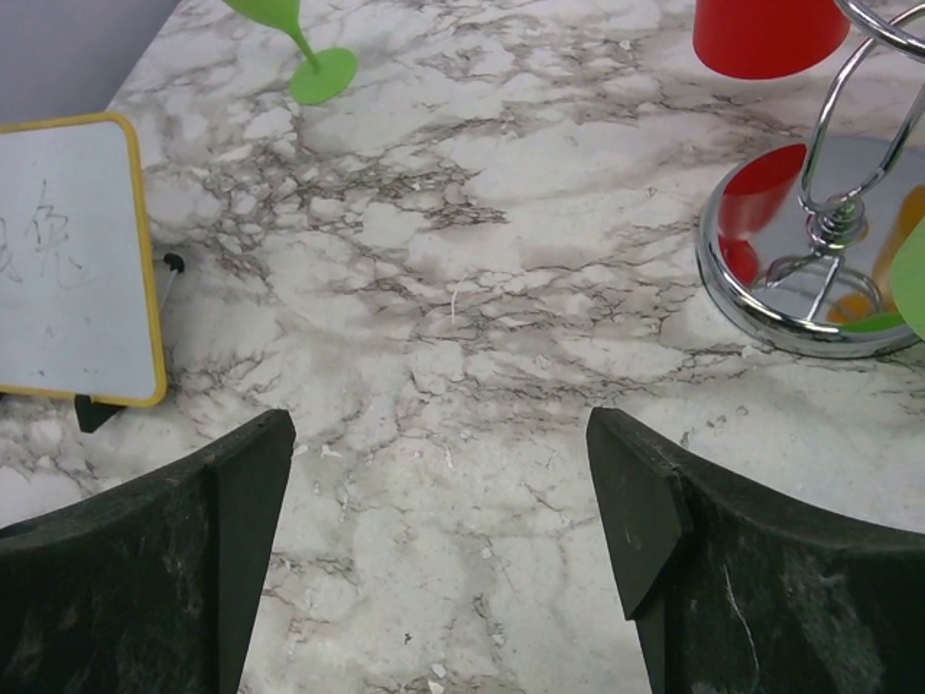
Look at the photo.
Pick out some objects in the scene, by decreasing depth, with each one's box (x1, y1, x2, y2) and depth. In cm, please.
black display stand: [74, 253, 185, 434]; 43.5 cm
small whiteboard: [0, 114, 166, 406]; 43.1 cm
metal cup rack: [697, 0, 925, 359]; 32.7 cm
red cup: [694, 0, 850, 80]; 30.2 cm

